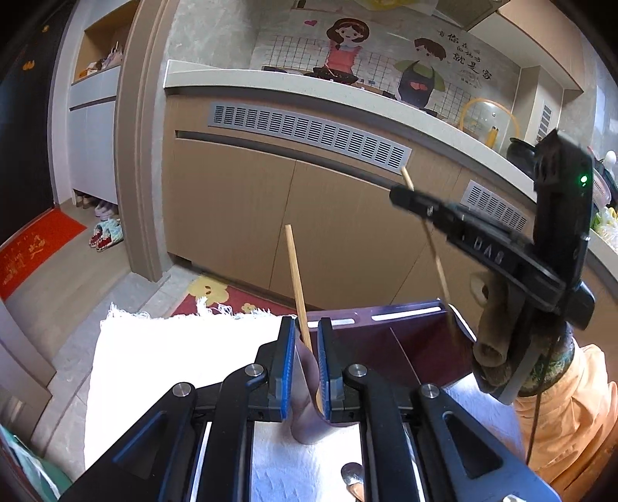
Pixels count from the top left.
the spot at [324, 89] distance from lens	18.7 in
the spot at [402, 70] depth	30.9 in
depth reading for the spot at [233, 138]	24.3 in
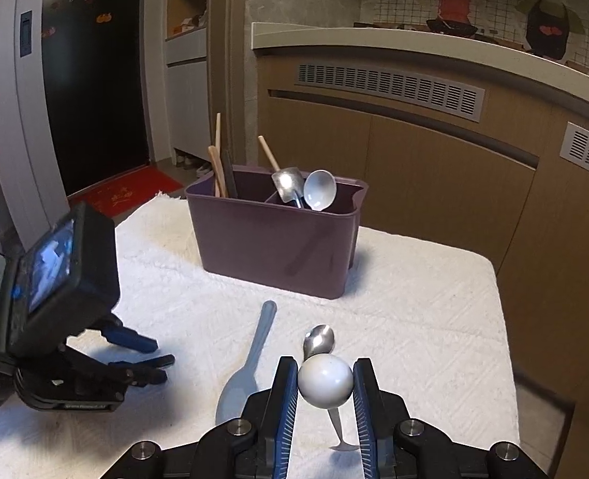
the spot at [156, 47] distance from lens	72.2 in
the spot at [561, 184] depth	19.0 in
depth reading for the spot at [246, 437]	2.6 in
